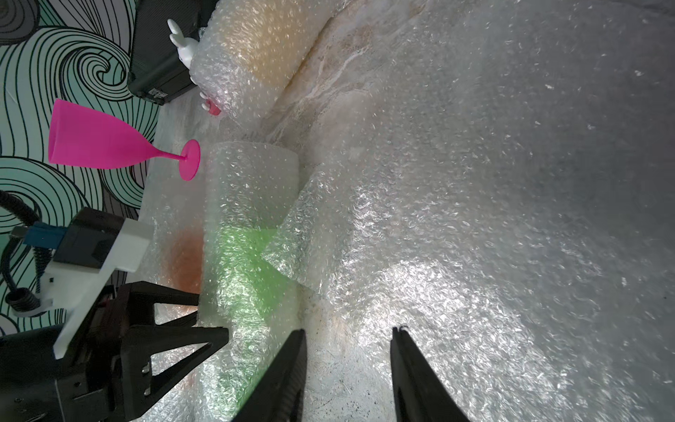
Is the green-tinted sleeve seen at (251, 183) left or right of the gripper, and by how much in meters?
left 0.097
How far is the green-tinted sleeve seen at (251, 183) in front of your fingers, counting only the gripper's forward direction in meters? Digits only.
0.170
